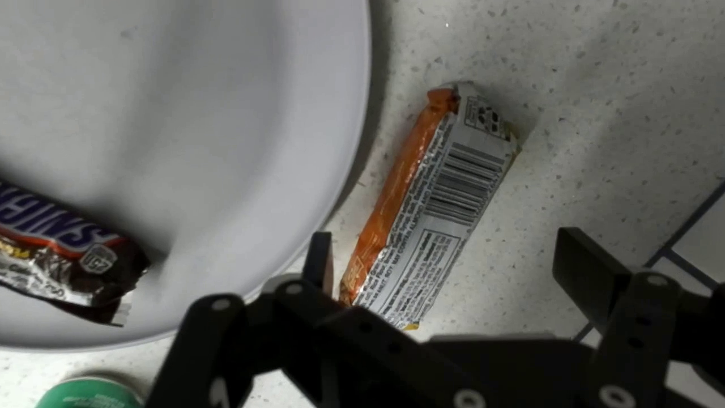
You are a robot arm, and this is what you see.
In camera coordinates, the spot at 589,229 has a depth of 0.217 metres.
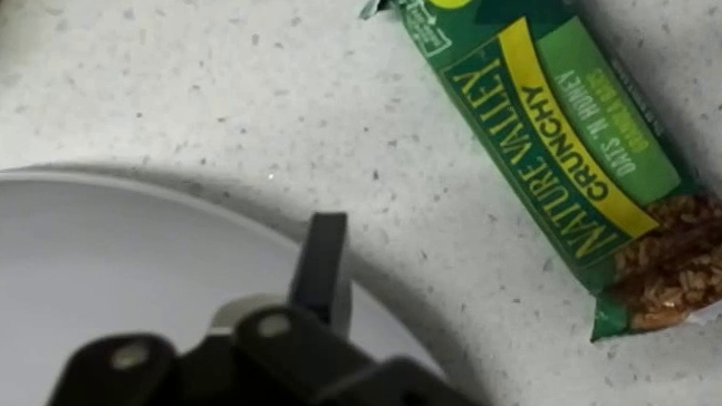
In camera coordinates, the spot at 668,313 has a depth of 0.219 metres.
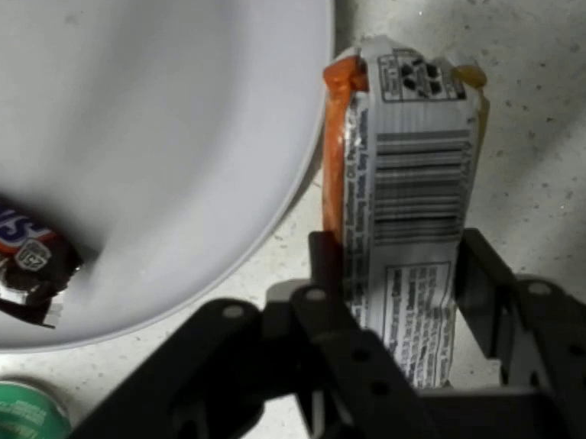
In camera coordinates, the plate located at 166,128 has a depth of 0.213 metres.
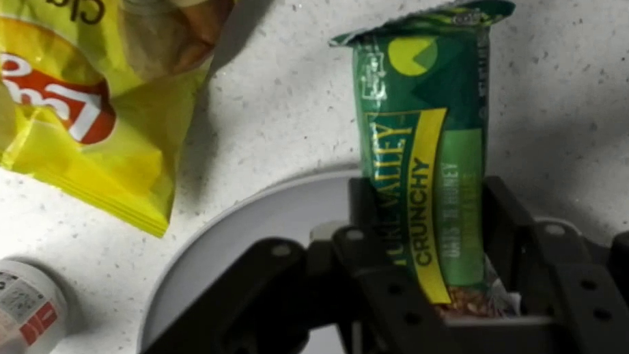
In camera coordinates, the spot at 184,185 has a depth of 0.250 metres.
